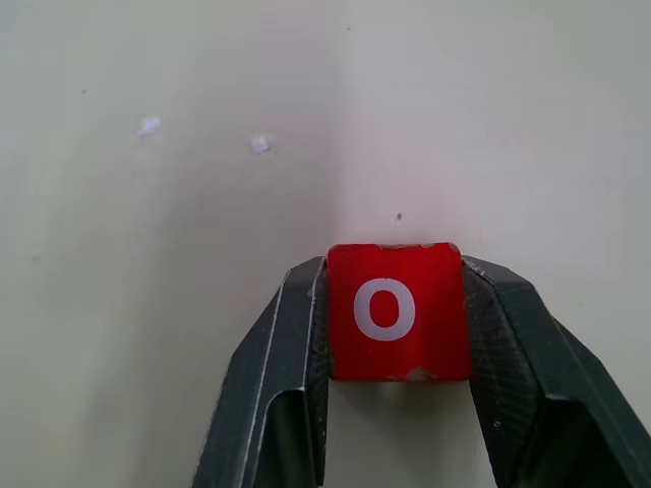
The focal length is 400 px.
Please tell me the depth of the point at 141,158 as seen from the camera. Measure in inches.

~5.0 in

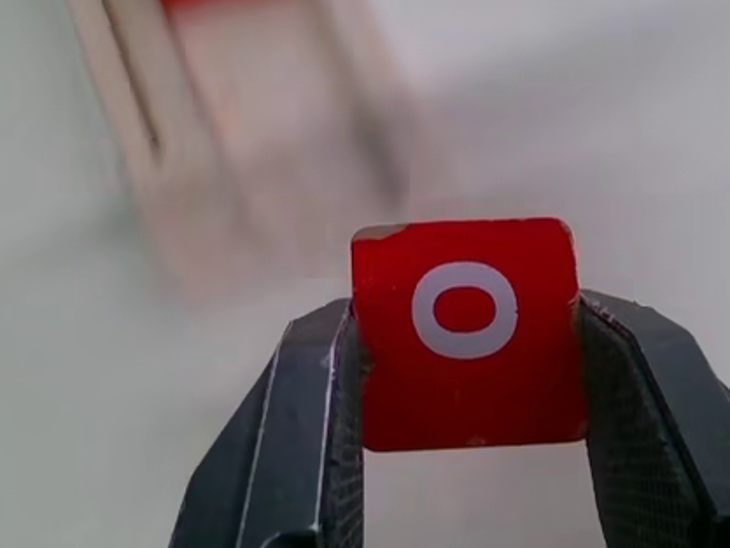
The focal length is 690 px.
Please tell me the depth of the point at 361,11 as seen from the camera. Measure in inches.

~6.0 in

